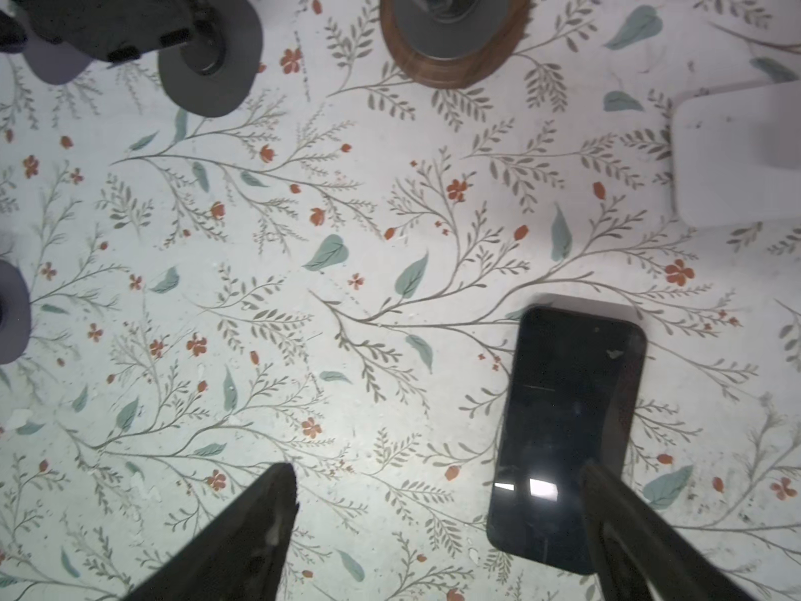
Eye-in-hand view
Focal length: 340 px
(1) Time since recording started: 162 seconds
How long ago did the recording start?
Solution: The recording started 162 seconds ago.
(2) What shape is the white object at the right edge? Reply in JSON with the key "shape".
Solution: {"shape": "rectangular with rounded corners"}
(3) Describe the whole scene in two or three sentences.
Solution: The camera looks down on a pale surface printed with thin branches, green leaves and small red flowers. A black rectangular device lies right of centre, and a white object is partly in view at the right edge. Dark round shapes sit along the top and left edges, and two blurry dark gripper fingers reach in from the bottom.
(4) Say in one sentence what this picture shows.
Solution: A dark phone-like slab lies on a white surface with a leaf and flower pattern, with gripper fingers at the bottom and a few other objects around the edges.
(5) How far from the tips of my gripper is the flat phone at 568,432 (inches)? Leave out the unit.
Solution: 5.2
